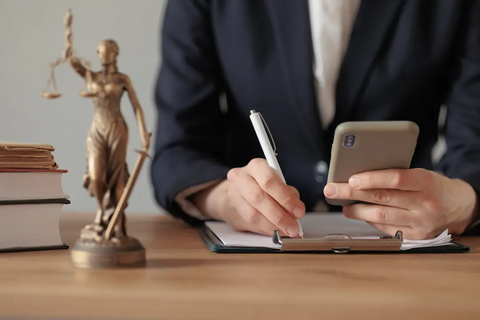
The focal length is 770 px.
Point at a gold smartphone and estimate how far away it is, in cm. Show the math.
Pixel: (370, 150)
Opposite edges: (328, 170), (418, 127)
Span in the image = sqrt((418 - 328)^2 + (170 - 127)^2) = 100 px
Real span ≈ 8.8 cm
Depth = focal length * real span / span in the image = 770 * 8.8 / 100 = 67.8 cm
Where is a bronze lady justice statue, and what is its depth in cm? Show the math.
Pixel: (106, 150)
Opposite edges: (70, 10), (112, 263)
Span in the image = sqrt((112 - 70)^2 + (263 - 10)^2) = 256 px
Real span ≈ 19.5 cm
Depth = focal length * real span / span in the image = 770 * 19.5 / 256 = 58.7 cm
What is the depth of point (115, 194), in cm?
58.8
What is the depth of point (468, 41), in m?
0.938
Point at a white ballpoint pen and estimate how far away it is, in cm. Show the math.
Pixel: (268, 150)
Opposite edges: (252, 110), (303, 236)
Span in the image = sqrt((303 - 252)^2 + (236 - 110)^2) = 136 px
Real span ≈ 12.6 cm
Depth = focal length * real span / span in the image = 770 * 12.6 / 136 = 71.3 cm
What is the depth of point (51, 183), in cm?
65.7
